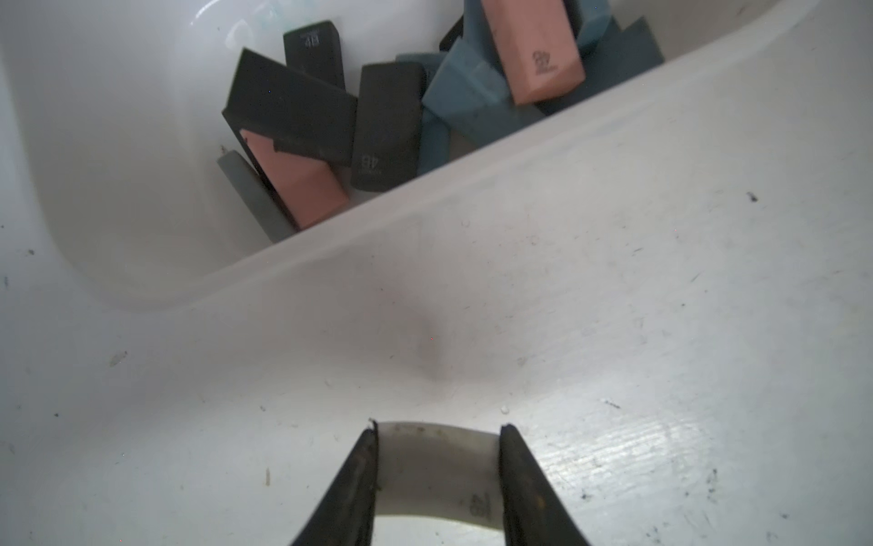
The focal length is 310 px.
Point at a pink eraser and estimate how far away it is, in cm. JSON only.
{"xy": [534, 40], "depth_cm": 9.6}
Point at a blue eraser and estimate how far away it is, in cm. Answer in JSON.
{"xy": [625, 53], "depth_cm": 10.3}
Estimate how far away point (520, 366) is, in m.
0.135
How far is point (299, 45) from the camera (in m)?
0.143
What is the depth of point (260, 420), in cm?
15.6
